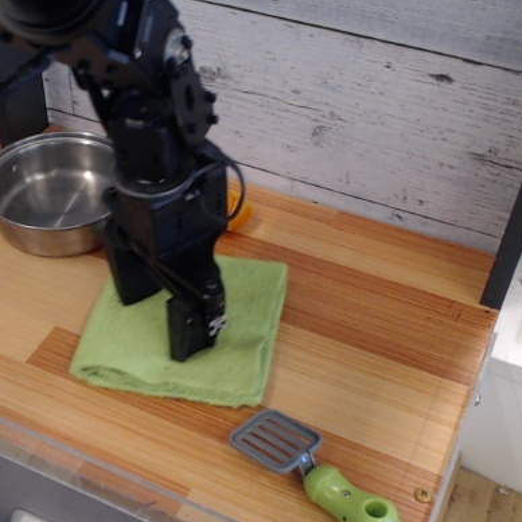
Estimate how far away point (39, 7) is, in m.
0.267
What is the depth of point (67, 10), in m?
0.264
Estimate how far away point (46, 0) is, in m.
0.266
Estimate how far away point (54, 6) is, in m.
0.266
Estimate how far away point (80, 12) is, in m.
0.266
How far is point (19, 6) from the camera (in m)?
0.269
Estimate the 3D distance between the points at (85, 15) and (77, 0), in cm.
0.8
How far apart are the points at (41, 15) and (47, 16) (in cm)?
0.2
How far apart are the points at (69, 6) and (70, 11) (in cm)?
0.2
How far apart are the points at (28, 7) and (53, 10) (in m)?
0.009
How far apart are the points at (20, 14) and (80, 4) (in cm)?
2.2
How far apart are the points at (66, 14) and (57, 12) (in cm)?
0.3
